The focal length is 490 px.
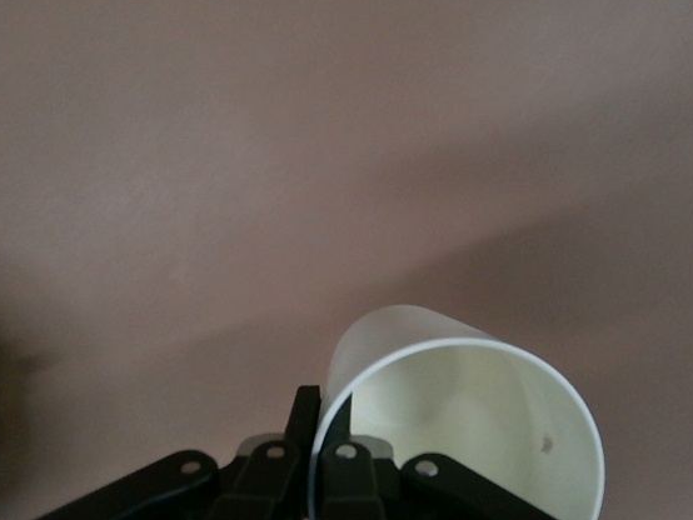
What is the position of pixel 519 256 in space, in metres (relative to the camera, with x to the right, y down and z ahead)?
(0.117, -0.002, 0.325)

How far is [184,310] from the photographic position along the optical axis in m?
0.33

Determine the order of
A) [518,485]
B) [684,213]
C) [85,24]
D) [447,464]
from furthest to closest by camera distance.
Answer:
[684,213] > [85,24] > [518,485] > [447,464]

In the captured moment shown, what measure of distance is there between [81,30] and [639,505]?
50.6cm

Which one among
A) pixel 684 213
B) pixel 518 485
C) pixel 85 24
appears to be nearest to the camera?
pixel 518 485

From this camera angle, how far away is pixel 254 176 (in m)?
0.32

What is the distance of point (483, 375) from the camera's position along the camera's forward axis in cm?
19.2

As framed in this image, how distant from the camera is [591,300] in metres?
0.33

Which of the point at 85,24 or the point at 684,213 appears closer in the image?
the point at 85,24

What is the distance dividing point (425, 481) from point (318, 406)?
53 mm

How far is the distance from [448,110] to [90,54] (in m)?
0.23

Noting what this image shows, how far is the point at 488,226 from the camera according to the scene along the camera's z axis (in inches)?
12.66

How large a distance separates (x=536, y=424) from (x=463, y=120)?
211mm

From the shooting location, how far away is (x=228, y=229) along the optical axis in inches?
12.67

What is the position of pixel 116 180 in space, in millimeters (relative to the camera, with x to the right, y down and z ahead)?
(-150, -52, 316)

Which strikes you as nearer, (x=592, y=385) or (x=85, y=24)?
(x=85, y=24)

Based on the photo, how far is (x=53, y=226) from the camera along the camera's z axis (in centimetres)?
32.1

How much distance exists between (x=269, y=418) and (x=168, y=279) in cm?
12.0

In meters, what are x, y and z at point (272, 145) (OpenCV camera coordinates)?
(-0.048, -0.074, 0.312)

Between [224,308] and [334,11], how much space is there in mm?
205

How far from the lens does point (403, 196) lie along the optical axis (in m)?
0.32

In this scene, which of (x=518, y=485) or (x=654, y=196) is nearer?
(x=518, y=485)

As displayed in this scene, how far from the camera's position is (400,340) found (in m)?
0.13
